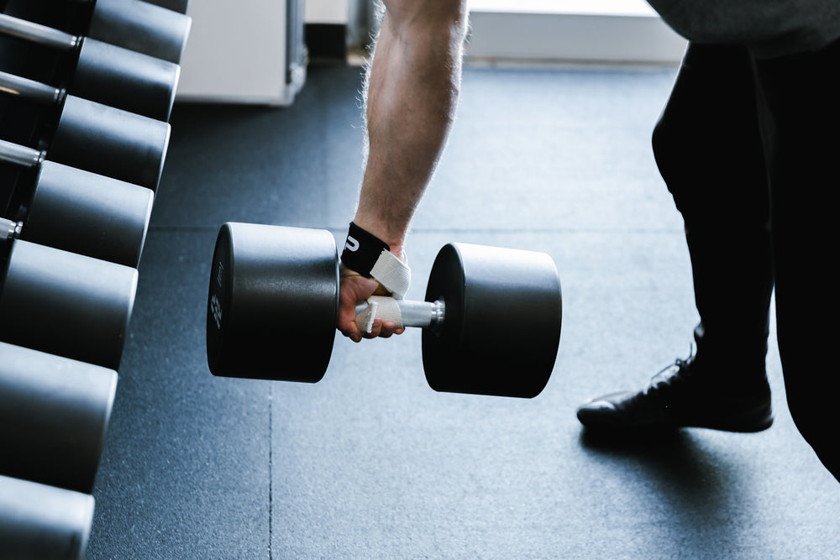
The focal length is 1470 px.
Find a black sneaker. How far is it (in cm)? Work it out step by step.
Position in the image: (679, 405)
Endpoints: (579, 408), (769, 403)
Size in the image = √((769 - 579)² + (408 - 403)²) = 190 px
Real size ≈ 27.0 cm
Distance = focal length · real size / size in the image = 1470 · 27.0 / 190 = 208.9 cm
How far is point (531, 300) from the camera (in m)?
1.66
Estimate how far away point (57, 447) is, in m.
1.37
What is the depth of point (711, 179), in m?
1.91
